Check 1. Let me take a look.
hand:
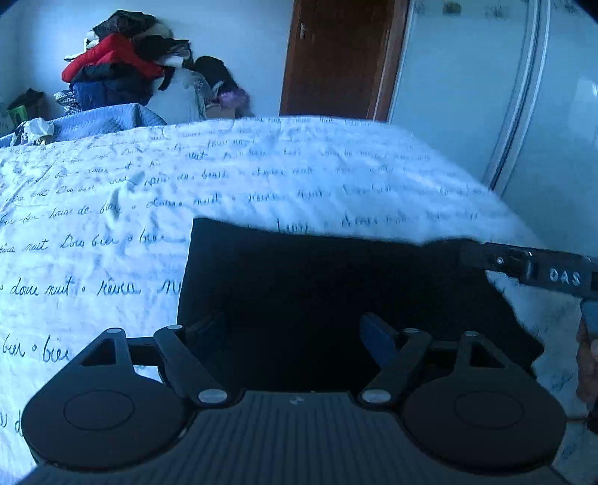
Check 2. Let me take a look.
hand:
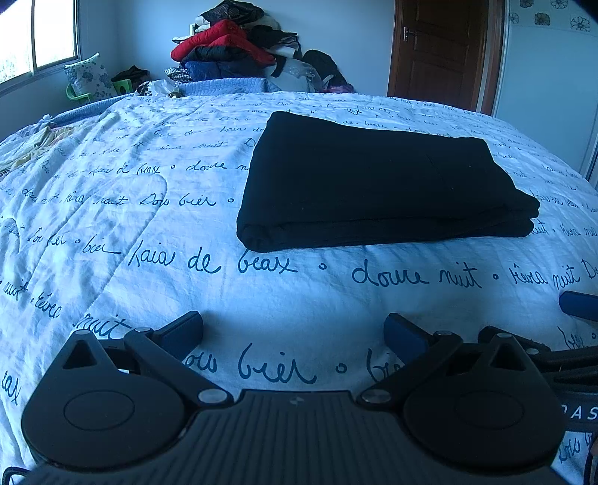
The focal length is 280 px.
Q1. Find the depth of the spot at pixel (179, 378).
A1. 6.6 centimeters

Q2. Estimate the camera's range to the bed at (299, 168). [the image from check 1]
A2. 40.1 centimeters

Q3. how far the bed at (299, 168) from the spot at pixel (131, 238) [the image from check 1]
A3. 25.5 centimeters

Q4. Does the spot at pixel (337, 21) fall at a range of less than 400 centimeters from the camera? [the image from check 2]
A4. Yes

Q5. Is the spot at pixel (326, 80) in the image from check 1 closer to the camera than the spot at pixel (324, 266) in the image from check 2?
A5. No

